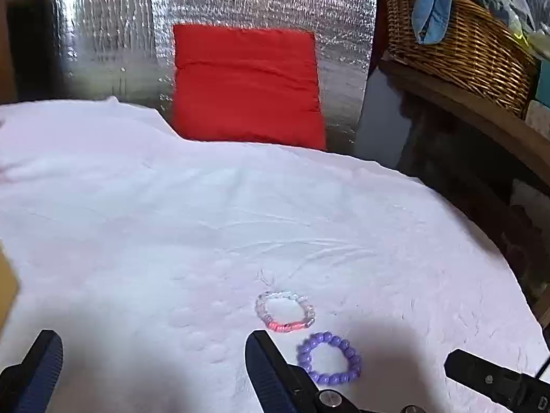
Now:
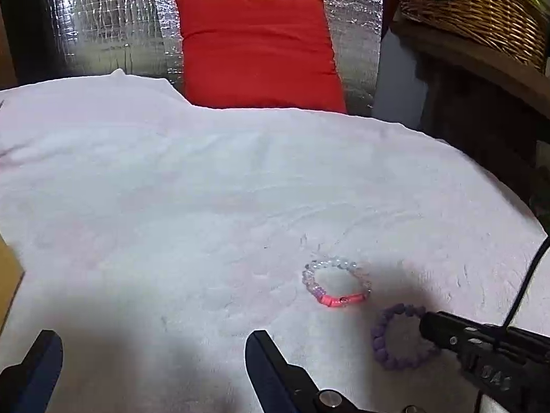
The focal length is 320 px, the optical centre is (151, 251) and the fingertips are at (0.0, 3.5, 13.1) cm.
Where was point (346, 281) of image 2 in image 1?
[293, 310]
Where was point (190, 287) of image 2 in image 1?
[157, 308]
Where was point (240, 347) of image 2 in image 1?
[197, 359]
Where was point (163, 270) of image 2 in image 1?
[136, 292]
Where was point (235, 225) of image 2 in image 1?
[201, 257]
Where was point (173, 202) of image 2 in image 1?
[151, 232]
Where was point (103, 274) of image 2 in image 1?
[85, 293]
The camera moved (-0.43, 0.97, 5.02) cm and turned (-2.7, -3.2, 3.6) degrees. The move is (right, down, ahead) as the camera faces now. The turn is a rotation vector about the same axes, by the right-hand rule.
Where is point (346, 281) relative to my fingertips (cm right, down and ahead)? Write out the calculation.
Same point in image 1: (293, 310)
Lens distortion: too large to triangulate
Depth by eye ≈ 21.7 cm
Right of the camera ≈ 15.3 cm
Down from the camera ≈ 2.3 cm
Offset = (right, down, depth) - fingertips = (15.3, 2.3, 21.7) - (0.0, 3.5, 13.1) = (15.3, -1.2, 8.6) cm
Between the fingers? no
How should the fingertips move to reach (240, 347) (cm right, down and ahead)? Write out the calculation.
Same point in image 1: (197, 359)
Lens distortion: too large to triangulate
Depth by eye ≈ 19.6 cm
Right of the camera ≈ 5.8 cm
Down from the camera ≈ 6.2 cm
Offset = (right, down, depth) - fingertips = (5.8, 6.2, 19.6) - (0.0, 3.5, 13.1) = (5.8, 2.7, 6.5) cm
Between the fingers? no
